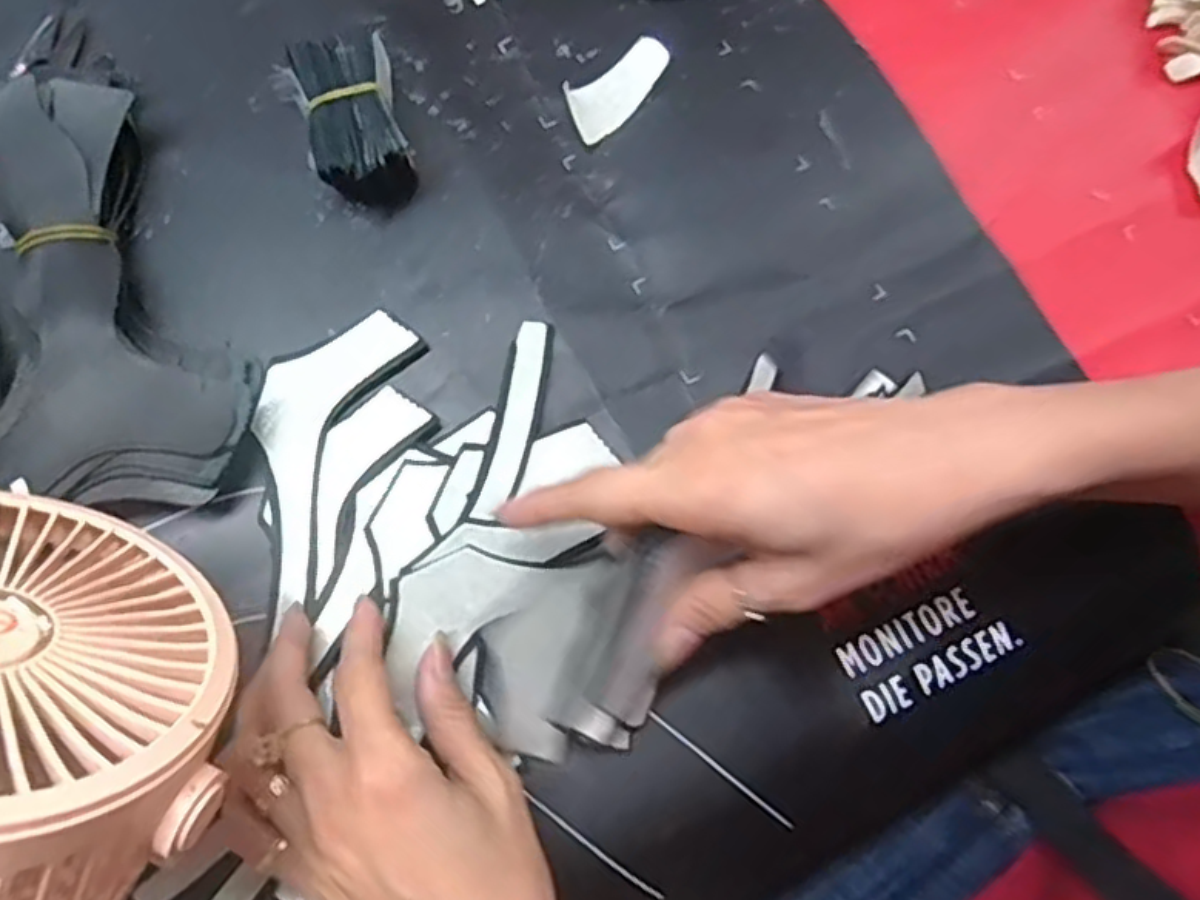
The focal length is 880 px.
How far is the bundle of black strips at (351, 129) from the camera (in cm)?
39.9
